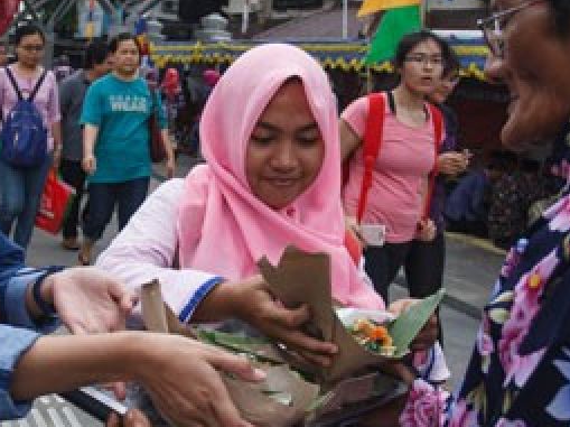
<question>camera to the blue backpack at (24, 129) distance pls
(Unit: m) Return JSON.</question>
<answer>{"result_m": 4.7}</answer>
